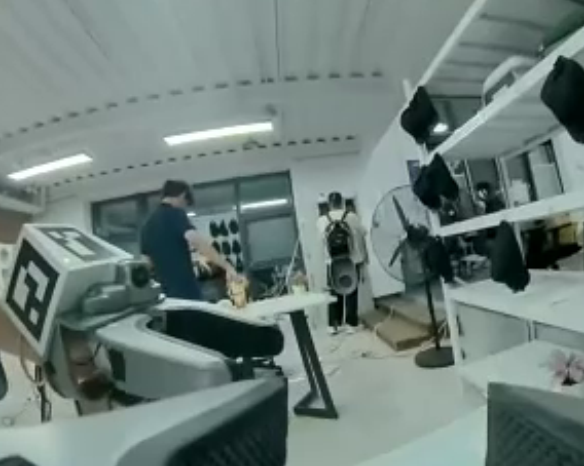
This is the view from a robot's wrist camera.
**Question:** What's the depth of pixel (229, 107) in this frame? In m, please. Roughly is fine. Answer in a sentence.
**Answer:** The z-distance from the camera to pixel (229, 107) is 3.5 metres.

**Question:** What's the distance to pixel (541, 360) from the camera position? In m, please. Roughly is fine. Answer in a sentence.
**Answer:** In this image, the depth of pixel (541, 360) is roughly 1.3 metres.

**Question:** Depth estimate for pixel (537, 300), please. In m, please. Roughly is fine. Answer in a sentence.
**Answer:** In this image, the depth of pixel (537, 300) is roughly 0.9 metres.

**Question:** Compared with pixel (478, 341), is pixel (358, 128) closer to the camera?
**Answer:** nope

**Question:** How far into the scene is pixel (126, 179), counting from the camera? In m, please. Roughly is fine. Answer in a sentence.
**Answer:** From the viewpoint of this photo, pixel (126, 179) is 5.3 metres away.

